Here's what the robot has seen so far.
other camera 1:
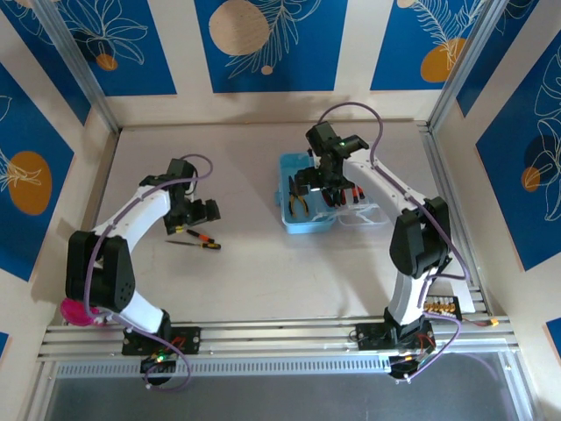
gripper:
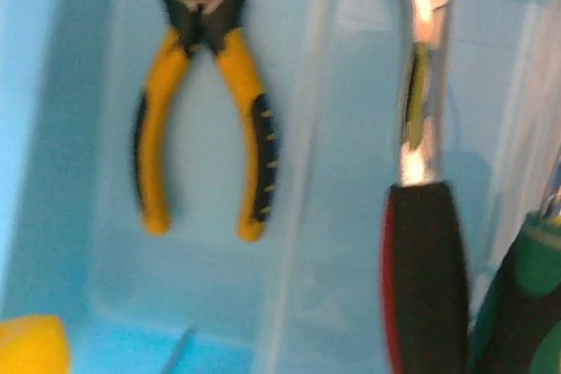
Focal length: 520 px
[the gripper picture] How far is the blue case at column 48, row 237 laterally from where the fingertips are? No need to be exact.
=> 10 cm to the left
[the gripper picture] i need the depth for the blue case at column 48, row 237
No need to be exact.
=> 19 cm
